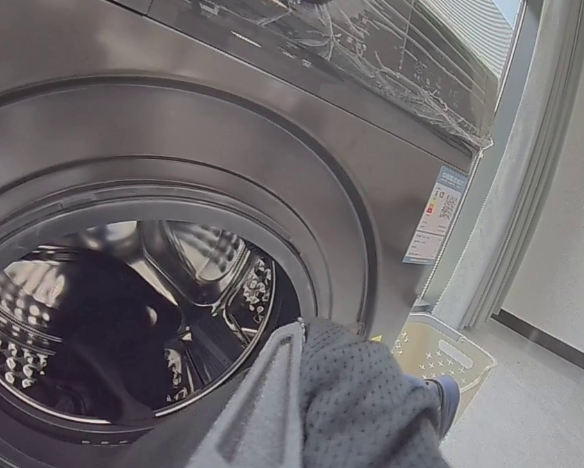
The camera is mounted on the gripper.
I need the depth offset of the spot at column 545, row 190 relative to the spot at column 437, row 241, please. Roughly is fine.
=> 159 centimeters.
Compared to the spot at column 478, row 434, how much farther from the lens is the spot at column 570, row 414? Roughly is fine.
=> 23 centimeters.
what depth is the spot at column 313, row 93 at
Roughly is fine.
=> 24 centimeters.
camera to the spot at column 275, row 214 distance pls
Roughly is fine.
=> 28 centimeters.
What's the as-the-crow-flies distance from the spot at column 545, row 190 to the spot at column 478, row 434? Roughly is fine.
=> 162 centimeters.
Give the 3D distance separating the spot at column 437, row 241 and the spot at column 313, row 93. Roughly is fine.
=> 25 centimeters.
